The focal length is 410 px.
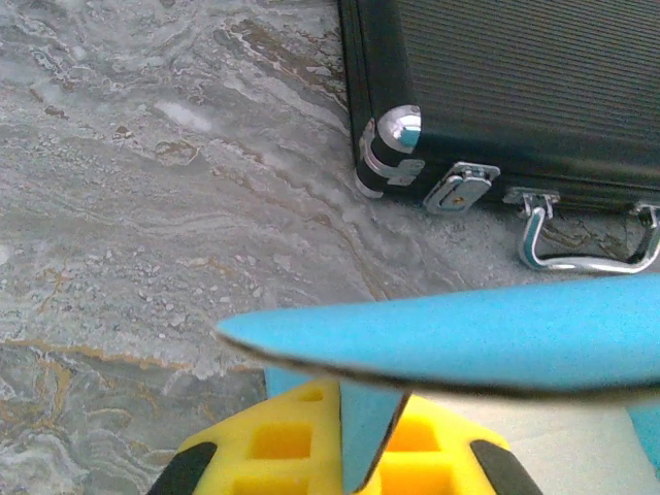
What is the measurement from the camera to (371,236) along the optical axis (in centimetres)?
22.9

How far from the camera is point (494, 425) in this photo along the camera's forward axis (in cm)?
20.0

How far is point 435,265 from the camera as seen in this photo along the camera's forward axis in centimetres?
23.1

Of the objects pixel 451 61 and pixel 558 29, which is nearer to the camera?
pixel 451 61

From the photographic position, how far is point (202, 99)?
9.39 inches

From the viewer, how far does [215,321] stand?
0.188 meters

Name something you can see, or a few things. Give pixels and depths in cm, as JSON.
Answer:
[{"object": "latch", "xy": [461, 188], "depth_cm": 20.8}, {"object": "carrying handle", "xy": [588, 249], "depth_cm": 26.8}]

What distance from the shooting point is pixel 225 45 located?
0.261 metres

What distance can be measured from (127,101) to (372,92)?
13.7 cm

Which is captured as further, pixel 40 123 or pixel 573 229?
pixel 573 229

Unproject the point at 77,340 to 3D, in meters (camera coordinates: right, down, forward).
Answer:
(-0.109, 0.039, 0.170)

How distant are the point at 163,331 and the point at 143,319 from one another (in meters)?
0.010

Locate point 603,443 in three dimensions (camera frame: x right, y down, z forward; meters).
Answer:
(0.142, 0.103, 0.211)

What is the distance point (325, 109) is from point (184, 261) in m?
0.133

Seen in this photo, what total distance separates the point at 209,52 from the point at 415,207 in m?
0.163

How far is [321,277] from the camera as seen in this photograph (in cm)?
21.0

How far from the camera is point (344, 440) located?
63 millimetres

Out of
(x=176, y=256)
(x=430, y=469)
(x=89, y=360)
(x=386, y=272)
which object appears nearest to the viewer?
(x=430, y=469)
